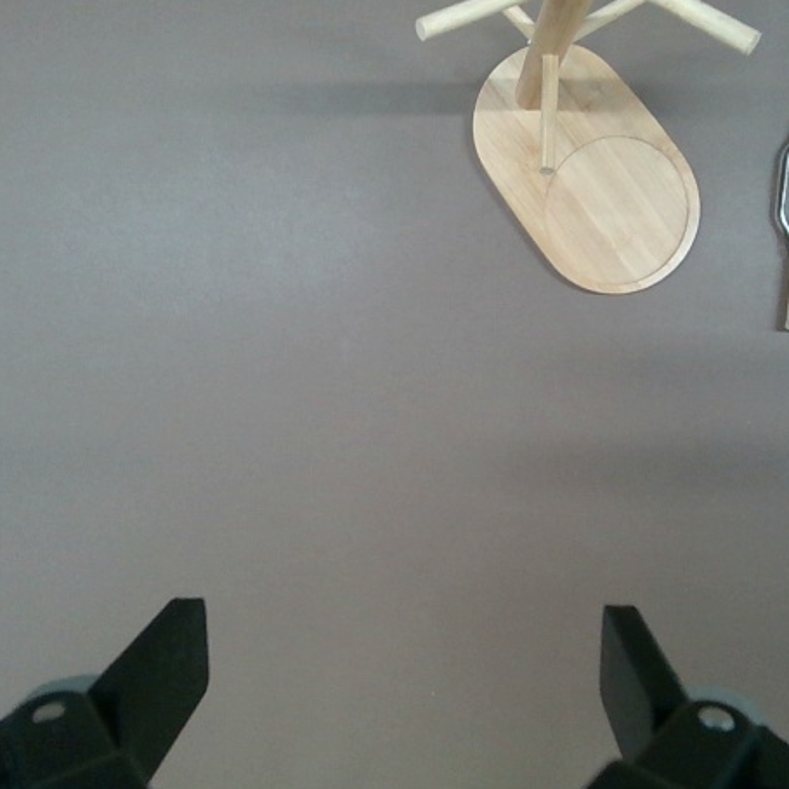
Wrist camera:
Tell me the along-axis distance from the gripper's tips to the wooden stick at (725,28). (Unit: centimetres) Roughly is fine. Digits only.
14
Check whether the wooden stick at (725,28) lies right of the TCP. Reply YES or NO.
YES
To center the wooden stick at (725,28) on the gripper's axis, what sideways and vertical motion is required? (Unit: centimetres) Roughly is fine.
13 right, 20 up
